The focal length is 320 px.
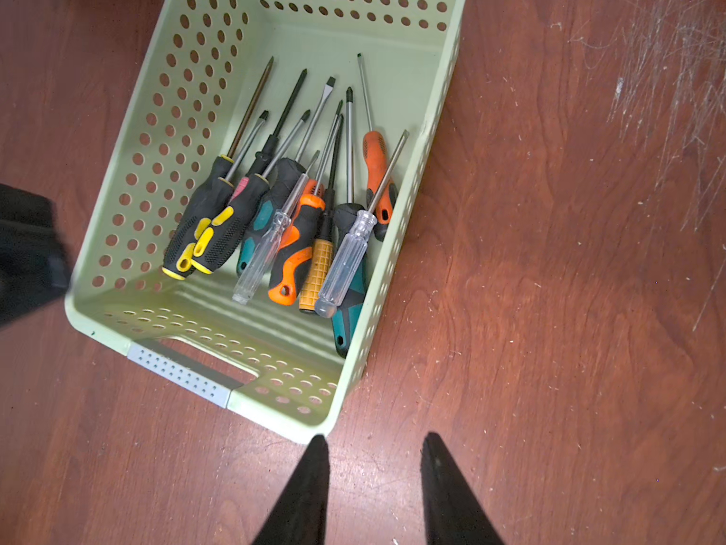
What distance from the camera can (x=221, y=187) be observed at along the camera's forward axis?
0.28 meters

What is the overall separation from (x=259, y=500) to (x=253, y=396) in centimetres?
13.3

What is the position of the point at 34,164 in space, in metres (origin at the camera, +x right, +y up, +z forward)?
(-0.366, 0.113, 0.379)

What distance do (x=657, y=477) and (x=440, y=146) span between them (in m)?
0.26

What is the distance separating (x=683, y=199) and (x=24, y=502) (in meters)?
0.63

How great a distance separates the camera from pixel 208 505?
0.28m

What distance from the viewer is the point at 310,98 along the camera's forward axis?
0.949 ft

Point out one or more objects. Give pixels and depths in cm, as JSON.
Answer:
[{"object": "bin", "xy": [278, 409], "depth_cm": 18.5}]

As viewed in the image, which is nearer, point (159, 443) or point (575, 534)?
point (575, 534)

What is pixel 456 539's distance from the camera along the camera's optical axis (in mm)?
59

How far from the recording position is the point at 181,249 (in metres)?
0.26

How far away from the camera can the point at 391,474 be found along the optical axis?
241 mm

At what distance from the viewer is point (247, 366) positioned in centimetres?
23.0

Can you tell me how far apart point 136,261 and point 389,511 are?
268 millimetres

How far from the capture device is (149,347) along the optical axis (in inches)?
8.32

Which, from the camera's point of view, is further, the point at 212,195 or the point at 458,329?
the point at 212,195

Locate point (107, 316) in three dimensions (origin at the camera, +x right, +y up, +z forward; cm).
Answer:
(-18.1, -2.9, 23.8)

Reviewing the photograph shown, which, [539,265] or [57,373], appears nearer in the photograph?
[539,265]
